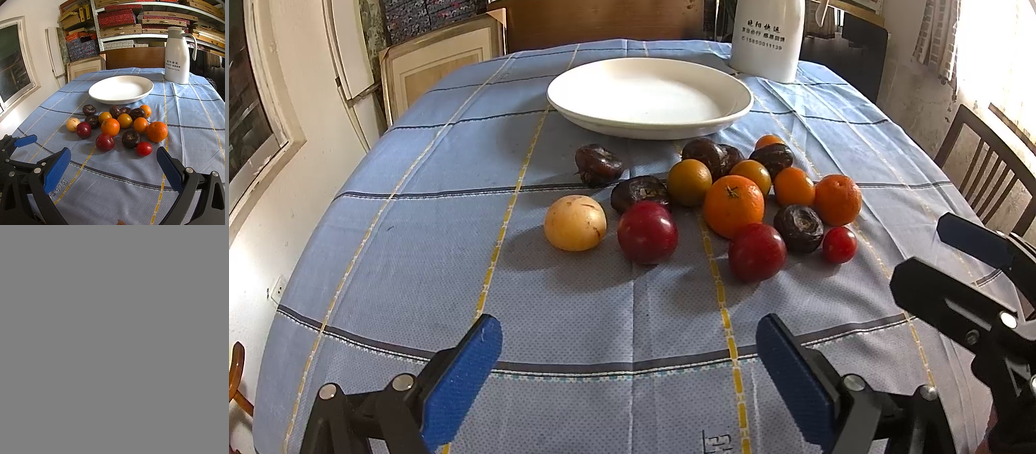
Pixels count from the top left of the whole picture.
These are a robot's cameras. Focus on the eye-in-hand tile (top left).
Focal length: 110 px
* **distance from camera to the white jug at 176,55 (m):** 0.387
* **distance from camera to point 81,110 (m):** 0.378
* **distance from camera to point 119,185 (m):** 0.151
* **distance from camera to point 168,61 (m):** 0.437
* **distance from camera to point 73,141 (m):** 0.260
